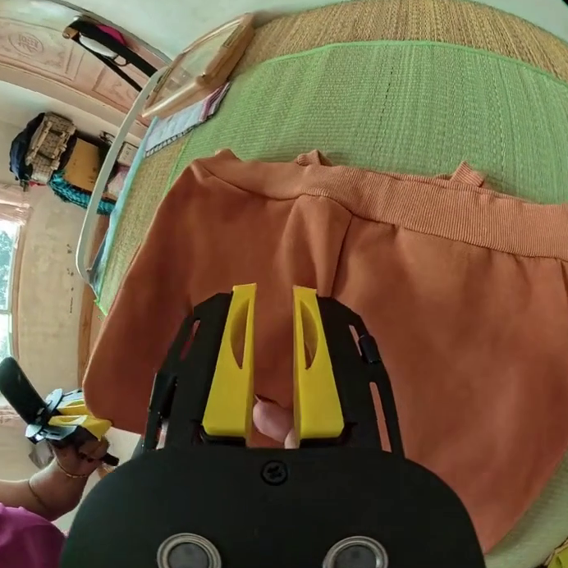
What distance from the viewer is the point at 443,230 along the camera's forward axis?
189 mm

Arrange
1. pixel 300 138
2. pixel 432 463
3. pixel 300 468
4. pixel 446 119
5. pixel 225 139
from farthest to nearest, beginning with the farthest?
1. pixel 225 139
2. pixel 300 138
3. pixel 446 119
4. pixel 432 463
5. pixel 300 468

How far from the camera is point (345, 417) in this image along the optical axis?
62 mm

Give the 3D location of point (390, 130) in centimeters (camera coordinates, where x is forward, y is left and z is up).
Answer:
(25.7, -14.6, 21.1)

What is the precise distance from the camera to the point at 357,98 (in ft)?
0.931

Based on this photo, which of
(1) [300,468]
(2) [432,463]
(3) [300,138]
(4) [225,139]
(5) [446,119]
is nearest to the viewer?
(1) [300,468]

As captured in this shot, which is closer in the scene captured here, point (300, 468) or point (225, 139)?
point (300, 468)

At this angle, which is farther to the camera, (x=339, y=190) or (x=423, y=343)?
(x=339, y=190)

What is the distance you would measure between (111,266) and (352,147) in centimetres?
78.9

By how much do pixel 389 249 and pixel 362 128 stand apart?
0.198m

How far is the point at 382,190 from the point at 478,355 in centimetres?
18.9

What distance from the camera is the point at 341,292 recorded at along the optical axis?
222 millimetres

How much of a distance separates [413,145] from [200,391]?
1.100 ft

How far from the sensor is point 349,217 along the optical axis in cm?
23.5

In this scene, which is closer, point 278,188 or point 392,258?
point 392,258

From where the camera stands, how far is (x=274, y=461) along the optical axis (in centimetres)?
4.5

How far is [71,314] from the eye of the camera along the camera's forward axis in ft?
7.487

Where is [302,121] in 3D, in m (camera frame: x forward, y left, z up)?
(0.329, -0.033, 0.269)

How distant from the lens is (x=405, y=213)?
0.208 metres

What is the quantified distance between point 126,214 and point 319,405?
0.833 m

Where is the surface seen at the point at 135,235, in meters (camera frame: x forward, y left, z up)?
(0.582, 0.435, 0.148)

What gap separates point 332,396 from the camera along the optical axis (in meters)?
0.068

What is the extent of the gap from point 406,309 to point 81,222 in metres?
3.333
